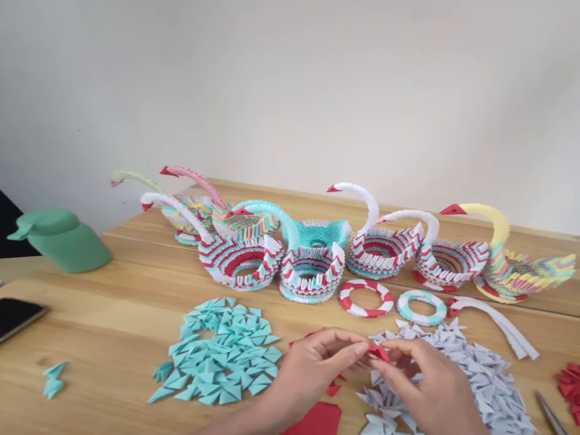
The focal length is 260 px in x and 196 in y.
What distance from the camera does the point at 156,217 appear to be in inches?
28.61

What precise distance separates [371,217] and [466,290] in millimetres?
284

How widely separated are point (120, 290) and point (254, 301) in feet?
0.742

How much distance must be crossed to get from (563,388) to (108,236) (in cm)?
88.4

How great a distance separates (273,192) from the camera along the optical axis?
0.831 metres

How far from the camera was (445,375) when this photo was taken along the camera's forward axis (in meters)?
0.207

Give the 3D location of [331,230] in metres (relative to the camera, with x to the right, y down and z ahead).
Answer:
(0.090, 0.038, 0.557)

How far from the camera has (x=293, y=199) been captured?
817 millimetres

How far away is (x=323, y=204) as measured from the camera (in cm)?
78.6

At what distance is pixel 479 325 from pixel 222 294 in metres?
0.449

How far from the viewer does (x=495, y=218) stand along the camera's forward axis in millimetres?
393

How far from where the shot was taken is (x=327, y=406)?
29.0 cm

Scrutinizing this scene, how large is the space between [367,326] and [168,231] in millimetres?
505

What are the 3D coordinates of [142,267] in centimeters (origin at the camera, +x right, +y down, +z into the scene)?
(-27.3, 12.8, 54.8)

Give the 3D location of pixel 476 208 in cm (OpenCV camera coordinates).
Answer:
(31.1, -2.1, 39.8)

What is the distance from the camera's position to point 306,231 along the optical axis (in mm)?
559

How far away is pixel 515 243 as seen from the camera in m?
0.628
